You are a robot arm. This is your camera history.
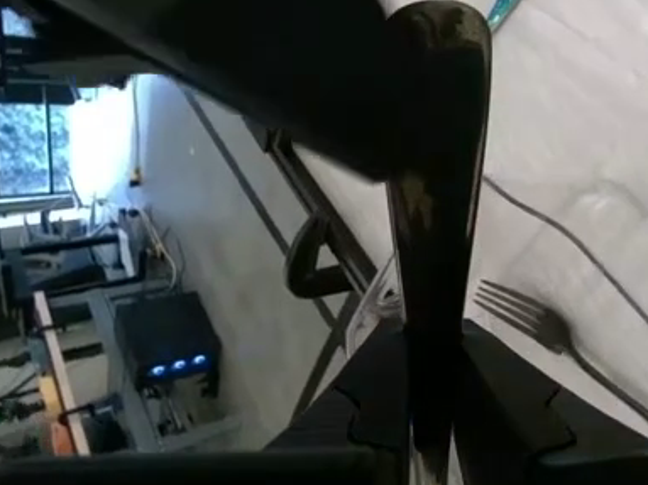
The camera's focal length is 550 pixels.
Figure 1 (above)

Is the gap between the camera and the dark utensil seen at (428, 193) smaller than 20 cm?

Yes

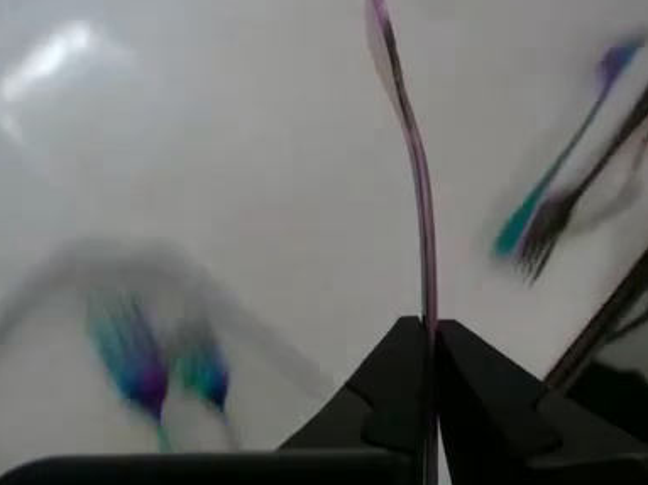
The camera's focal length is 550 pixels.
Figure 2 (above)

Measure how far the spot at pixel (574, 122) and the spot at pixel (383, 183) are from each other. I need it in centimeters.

15.2

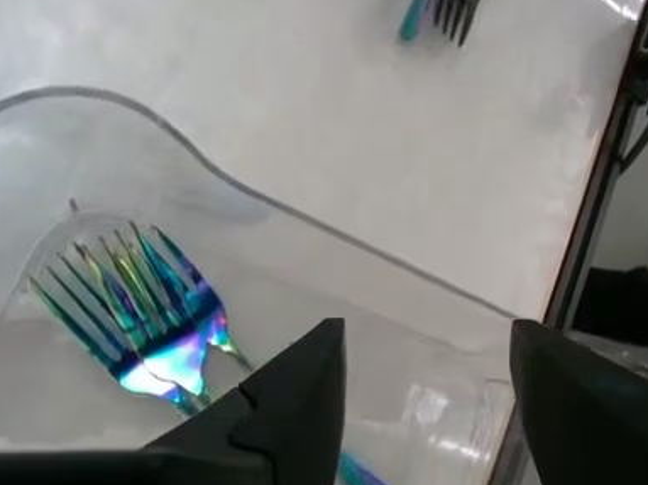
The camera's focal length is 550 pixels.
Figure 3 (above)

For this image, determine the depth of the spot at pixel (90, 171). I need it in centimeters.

26.5

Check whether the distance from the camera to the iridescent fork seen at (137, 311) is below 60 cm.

Yes

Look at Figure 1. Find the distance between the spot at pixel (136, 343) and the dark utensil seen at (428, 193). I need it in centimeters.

332.9

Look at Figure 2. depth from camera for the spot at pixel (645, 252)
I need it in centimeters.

38.2

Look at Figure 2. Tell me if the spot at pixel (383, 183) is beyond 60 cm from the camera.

No

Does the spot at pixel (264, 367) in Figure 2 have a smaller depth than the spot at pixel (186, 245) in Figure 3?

No

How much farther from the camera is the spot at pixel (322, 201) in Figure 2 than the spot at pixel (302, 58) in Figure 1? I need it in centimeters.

26.9

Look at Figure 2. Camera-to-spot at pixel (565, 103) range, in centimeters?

37.6

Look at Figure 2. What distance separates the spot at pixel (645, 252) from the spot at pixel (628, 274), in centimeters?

2.2

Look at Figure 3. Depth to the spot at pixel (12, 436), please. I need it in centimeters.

23.9

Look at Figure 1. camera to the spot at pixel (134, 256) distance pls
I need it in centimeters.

395.7

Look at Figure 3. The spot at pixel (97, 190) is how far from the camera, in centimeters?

26.5

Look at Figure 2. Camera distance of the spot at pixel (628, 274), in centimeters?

37.9

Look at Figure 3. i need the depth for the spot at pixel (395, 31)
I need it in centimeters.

33.5

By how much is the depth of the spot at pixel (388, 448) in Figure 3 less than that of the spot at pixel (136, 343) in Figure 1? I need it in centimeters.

288.4

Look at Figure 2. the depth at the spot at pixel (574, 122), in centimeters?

37.6

